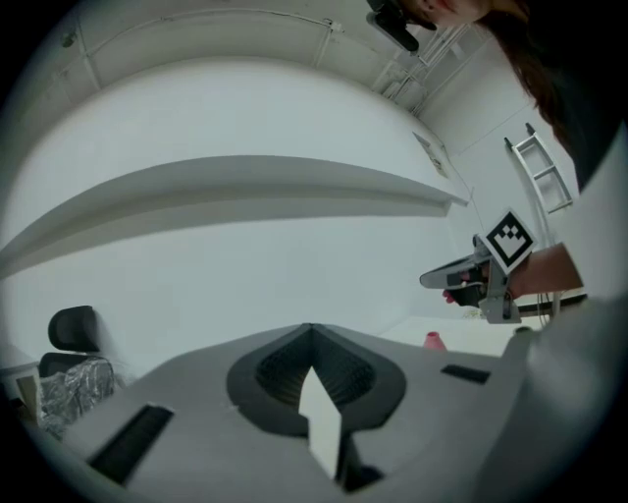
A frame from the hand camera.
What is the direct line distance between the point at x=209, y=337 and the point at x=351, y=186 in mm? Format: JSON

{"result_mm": 861}

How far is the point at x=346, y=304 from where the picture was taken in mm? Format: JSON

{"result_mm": 563}

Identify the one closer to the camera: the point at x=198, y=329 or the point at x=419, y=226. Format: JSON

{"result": "point at x=198, y=329"}

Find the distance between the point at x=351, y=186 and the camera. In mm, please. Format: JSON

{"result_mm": 698}

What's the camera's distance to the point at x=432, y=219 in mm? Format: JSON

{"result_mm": 991}

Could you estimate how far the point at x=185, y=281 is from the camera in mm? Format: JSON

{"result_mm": 391}

